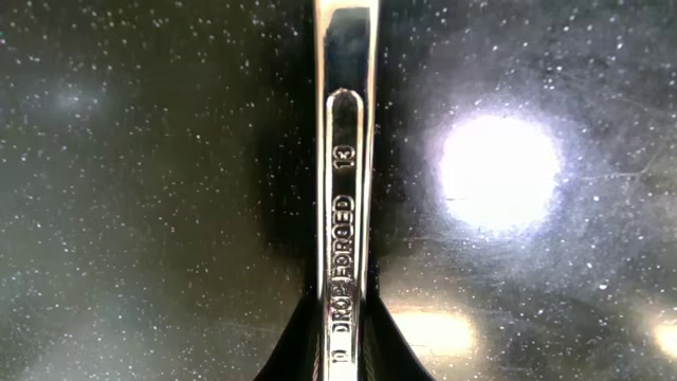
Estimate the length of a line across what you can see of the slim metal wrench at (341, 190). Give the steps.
Real size ≈ 1.2 cm
Endpoints: (317, 190), (370, 190)
Size in pixels = 370 − 317 = 53 px
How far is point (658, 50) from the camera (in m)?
0.067
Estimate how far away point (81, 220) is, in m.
0.089
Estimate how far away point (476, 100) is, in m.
0.072
